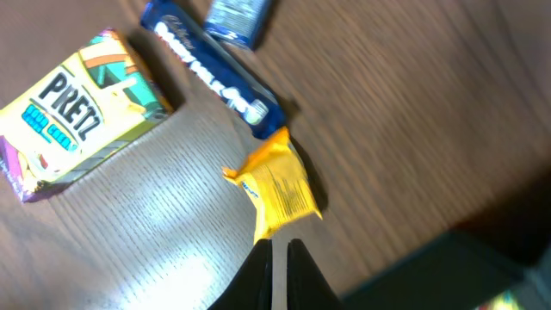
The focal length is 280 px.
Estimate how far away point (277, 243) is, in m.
0.25
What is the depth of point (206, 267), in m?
0.26
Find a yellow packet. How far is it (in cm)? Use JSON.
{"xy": [270, 176], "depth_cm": 21.2}
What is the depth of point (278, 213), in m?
0.21
